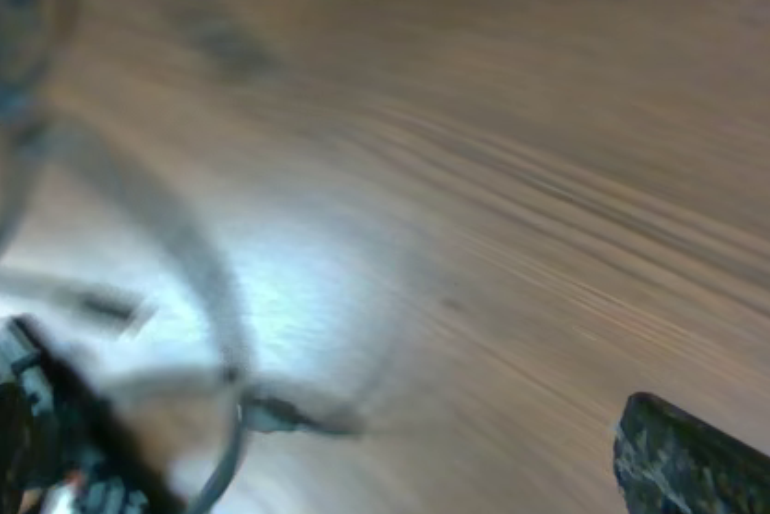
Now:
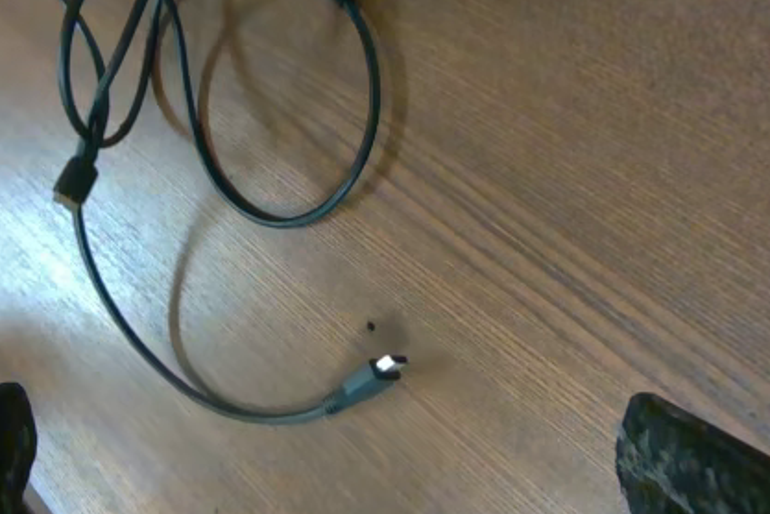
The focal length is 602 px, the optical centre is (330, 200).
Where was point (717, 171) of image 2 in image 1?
[741, 76]
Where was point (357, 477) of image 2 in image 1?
[472, 450]
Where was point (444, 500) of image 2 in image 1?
[555, 457]
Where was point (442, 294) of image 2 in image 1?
[510, 261]
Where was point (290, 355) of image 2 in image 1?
[392, 348]
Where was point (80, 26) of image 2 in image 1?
hidden
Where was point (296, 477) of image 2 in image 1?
[419, 461]
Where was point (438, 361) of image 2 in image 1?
[520, 324]
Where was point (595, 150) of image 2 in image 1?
[618, 91]
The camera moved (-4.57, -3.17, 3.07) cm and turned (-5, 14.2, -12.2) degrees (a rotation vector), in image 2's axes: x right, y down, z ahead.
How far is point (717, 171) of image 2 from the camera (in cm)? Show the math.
Same point in image 1: (741, 76)
Lens distortion: small
Without the rotation = (741, 76) rotated by (5, -14.2, 12.2) degrees = (575, 105)
Parallax in x = 575 - 717 = -142 px
Pixels from centre = 575 - 330 = 245 px
Depth = (focal length * move right - pixels from centre * move ahead) / parallax = (602 * (-4.57) - 245 * 3.07) / (-142) = (-2751.14 - 752.15) / (-142) = -3503.29 / (-142) = 24.7 cm
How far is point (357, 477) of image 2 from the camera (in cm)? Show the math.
Same point in image 1: (472, 450)
Lens distortion: small
Without the rotation = (472, 450) rotated by (5, -14.2, 12.2) degrees = (272, 395)
Parallax in x = 272 - 357 = -85 px
Pixels from centre = 272 - 330 = -58 px
Depth = (focal length * move right - pixels from centre * move ahead) / parallax = (602 * (-4.57) - (-58) * 3.07) / (-85) = (-2751.14 - (-178.06)) / (-85) = -2573.08 / (-85) = 30.3 cm
